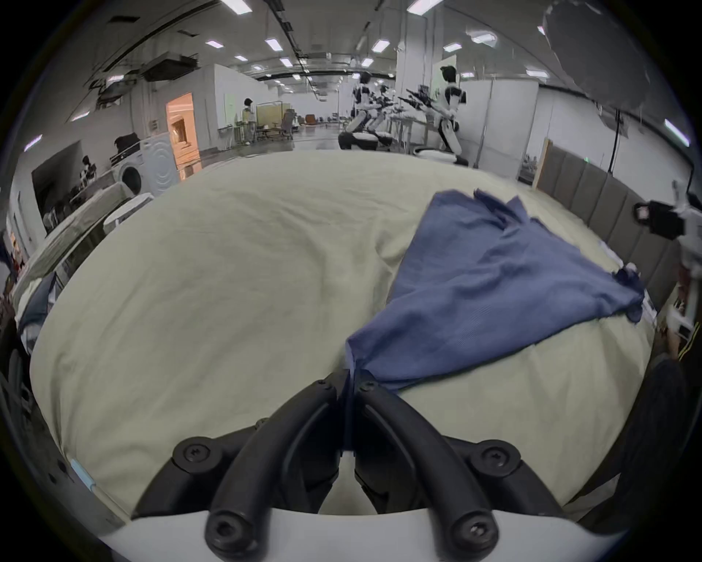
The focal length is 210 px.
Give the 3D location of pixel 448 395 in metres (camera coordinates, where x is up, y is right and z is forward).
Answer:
(-0.086, 0.074, 0.131)

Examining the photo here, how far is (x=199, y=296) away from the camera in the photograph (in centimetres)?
17.2

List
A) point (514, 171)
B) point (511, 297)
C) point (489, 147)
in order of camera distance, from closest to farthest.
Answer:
point (511, 297) → point (514, 171) → point (489, 147)

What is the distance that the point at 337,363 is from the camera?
0.138 metres

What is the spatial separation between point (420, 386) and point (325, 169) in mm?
581

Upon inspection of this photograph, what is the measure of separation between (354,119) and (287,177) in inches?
143.80

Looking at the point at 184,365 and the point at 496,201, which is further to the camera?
the point at 496,201

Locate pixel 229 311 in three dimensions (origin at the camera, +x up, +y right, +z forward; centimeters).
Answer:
(-2.6, -10.7, 16.2)

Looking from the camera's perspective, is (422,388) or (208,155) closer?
(422,388)

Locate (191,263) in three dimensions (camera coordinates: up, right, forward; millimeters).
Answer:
(23, -200, 209)

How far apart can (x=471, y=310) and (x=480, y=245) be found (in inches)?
4.83

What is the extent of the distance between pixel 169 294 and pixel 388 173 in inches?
22.36

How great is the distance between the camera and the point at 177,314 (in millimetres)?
153

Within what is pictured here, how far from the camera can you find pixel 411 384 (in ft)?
0.462

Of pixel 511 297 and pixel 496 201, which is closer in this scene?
pixel 511 297

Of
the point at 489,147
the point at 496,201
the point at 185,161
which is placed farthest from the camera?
the point at 185,161

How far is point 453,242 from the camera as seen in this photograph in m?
0.246

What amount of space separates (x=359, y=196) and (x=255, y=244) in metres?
0.220

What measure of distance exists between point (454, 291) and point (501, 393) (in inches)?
4.07

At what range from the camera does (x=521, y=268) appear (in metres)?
0.216

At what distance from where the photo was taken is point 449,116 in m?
1.720

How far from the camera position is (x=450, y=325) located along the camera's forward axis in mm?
163

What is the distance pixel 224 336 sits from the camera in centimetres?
14.4
